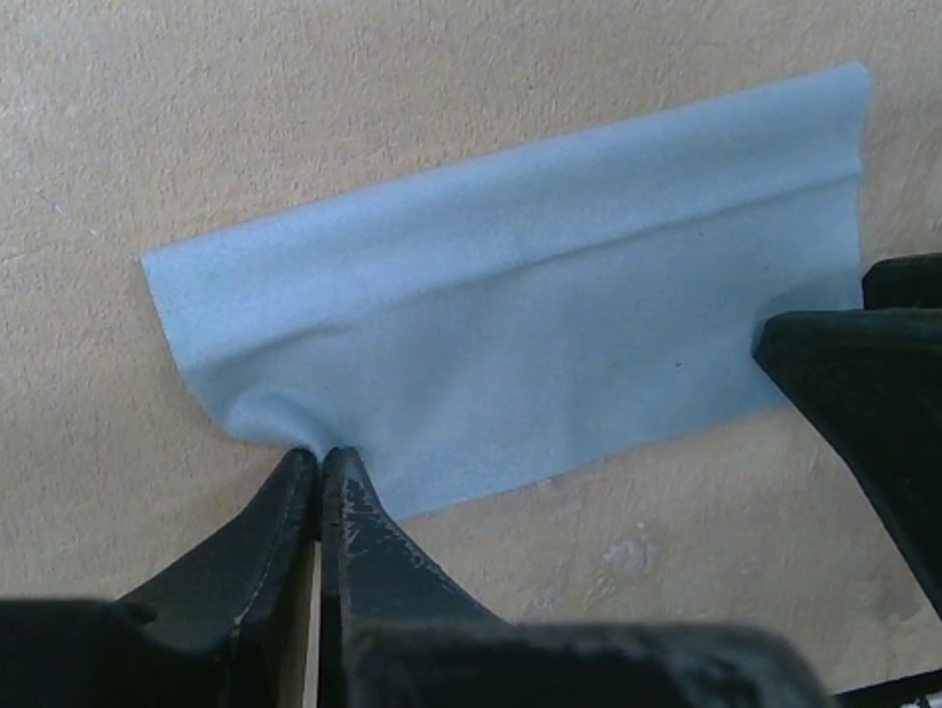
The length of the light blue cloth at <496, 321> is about 13.6 cm.
